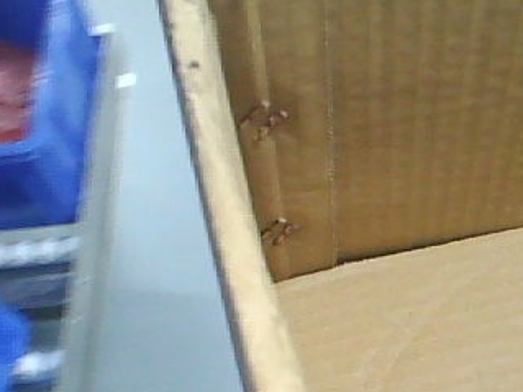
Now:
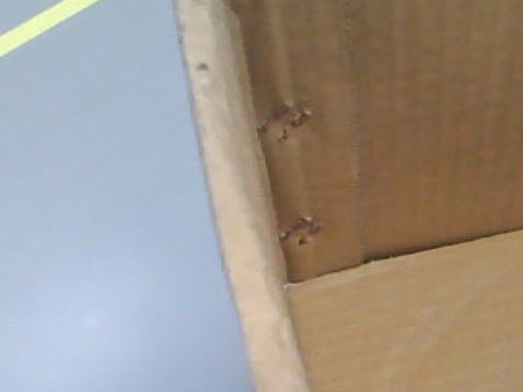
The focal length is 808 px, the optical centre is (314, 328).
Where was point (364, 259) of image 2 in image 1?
[338, 261]
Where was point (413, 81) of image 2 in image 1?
[391, 84]
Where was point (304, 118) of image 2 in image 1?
[280, 119]
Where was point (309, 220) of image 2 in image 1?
[283, 221]
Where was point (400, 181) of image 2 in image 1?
[375, 183]
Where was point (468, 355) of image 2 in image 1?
[441, 356]
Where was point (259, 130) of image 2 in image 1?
[238, 130]
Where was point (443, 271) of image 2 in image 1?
[416, 273]
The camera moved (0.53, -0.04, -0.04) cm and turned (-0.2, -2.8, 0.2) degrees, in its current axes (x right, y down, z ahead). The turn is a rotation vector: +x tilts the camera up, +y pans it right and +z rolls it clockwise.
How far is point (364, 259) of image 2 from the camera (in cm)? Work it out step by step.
Same point in image 1: (338, 261)
Lens distortion: small
With the camera's turn undone = (338, 261) rotated by (0.2, 2.8, -0.2) degrees = (377, 258)
Parallax in x = 377 - 364 = 13 px
Pixels from centre = 377 - 314 = 63 px
Depth = (focal length × move right - pixels from centre × move ahead) / parallax = (808 × 0.53 - 63 × (-0.04)) / 13 = (428.24 - (-2.52)) / 13 = 430.76 / 13 = 33.1 cm
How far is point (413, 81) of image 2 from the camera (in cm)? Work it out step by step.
Same point in image 1: (391, 84)
Lens distortion: small
With the camera's turn undone = (391, 84) rotated by (0.2, 2.8, -0.2) degrees = (430, 79)
Parallax in x = 430 - 413 = 17 px
Pixels from centre = 430 - 314 = 116 px
Depth = (focal length × move right - pixels from centre × move ahead) / parallax = (808 × 0.53 - 116 × (-0.04)) / 17 = (428.24 - (-4.64)) / 17 = 432.88 / 17 = 25.5 cm
